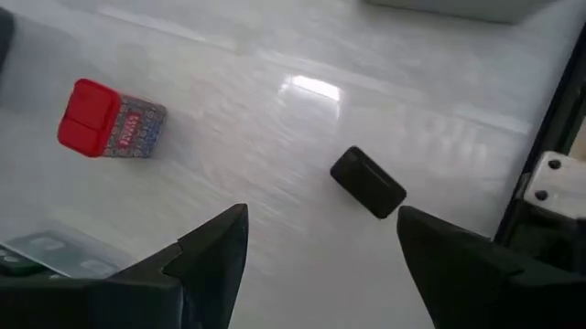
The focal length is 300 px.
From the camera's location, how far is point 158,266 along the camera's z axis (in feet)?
0.204

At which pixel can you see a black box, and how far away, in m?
[367, 182], 0.230 m

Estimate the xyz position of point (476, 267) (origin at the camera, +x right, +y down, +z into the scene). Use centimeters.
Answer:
(4.0, 2.3, 6.6)

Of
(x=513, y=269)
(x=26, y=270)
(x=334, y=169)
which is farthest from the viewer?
(x=26, y=270)

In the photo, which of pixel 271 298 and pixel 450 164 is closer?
pixel 450 164

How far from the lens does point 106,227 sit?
1.186 ft

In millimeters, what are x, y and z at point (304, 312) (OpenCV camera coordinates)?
(7, 159, 322)

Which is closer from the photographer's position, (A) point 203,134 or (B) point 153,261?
(B) point 153,261

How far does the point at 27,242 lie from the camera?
0.335 m

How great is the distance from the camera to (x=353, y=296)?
1.028ft

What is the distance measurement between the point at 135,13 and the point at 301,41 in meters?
0.210

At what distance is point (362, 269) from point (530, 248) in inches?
5.91

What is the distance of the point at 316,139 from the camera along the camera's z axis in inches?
12.62

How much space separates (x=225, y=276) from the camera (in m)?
0.081

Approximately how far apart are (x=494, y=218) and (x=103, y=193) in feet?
1.444

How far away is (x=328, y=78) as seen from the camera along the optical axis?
0.319 m

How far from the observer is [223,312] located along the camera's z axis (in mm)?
82

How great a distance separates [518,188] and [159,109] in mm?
383
